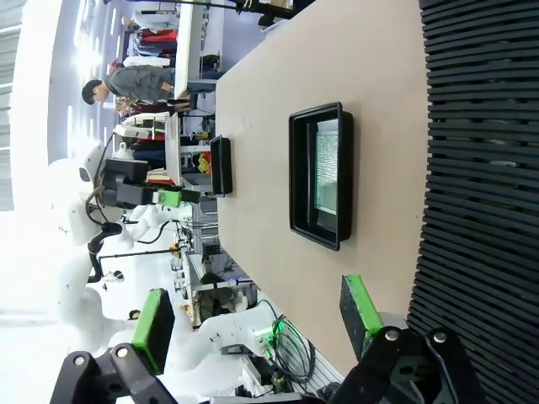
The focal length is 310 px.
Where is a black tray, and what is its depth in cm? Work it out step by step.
Pixel: (321, 130)
Edge pixels: (321, 106), (321, 244)
Span in pixels = 244 − 106 = 138 px
Physical span ≈ 19.2 cm
Distance from the camera = focal length × physical span / span in pixels = 310 × 19.2 / 138 = 43.1 cm
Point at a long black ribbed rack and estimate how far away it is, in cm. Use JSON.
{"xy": [476, 288], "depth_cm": 20.8}
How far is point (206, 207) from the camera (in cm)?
273.2
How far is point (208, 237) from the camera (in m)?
2.72
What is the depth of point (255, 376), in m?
1.12
